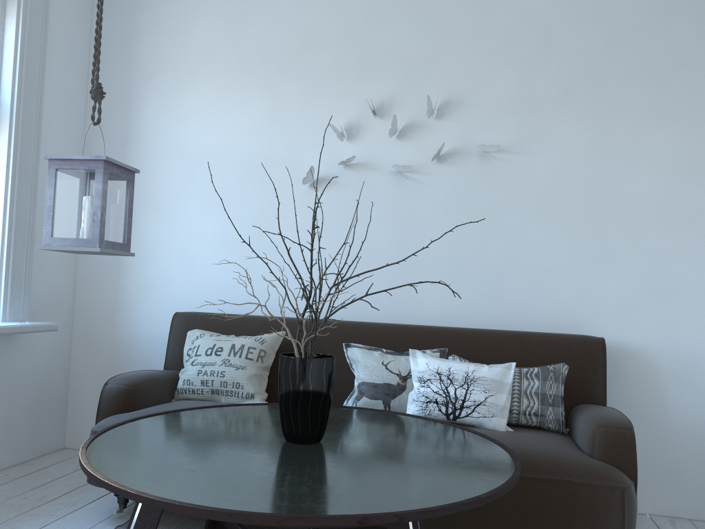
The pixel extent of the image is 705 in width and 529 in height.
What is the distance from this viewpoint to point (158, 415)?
2.21 meters

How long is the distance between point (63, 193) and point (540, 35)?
2.37 metres

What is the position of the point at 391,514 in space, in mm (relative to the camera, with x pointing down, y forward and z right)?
(511, 1308, 83)

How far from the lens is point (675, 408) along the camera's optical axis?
2881mm

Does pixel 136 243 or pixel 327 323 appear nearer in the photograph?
pixel 327 323

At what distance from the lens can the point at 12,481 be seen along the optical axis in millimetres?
2912

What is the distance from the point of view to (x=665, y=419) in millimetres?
2889

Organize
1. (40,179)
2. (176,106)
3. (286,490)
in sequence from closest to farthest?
(286,490)
(40,179)
(176,106)

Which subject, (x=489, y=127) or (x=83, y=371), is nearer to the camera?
(x=489, y=127)

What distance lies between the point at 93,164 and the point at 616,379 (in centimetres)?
248

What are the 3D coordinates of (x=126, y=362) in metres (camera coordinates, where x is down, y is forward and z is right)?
(0.50, 3.48, -1.29)

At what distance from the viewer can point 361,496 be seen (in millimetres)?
1422

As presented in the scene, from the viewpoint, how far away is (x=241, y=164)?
338 cm

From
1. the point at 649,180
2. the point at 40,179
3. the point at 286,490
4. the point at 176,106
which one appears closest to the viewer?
the point at 286,490

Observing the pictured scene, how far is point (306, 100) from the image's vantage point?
332 cm

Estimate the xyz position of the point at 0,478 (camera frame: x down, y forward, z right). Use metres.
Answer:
(0.98, 2.94, -1.70)

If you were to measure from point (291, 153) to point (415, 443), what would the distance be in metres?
1.89

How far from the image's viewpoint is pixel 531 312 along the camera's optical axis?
3.03 m

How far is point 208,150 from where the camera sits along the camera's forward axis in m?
3.43

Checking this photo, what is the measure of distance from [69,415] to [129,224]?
1.86m

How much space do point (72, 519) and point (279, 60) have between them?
8.06ft

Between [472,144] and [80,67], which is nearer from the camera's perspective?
[472,144]

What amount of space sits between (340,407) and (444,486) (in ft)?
3.40
